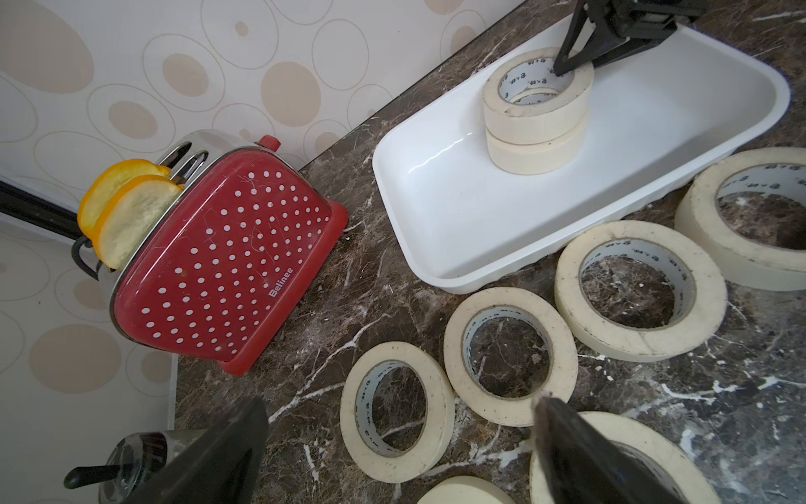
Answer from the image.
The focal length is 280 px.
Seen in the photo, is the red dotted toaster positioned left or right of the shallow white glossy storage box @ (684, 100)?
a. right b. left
b.
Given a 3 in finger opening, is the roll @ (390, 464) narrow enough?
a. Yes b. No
b.
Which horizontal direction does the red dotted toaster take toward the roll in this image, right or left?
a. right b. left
a.
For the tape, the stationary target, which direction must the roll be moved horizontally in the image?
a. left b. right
b.
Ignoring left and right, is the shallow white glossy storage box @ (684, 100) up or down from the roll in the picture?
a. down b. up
b.
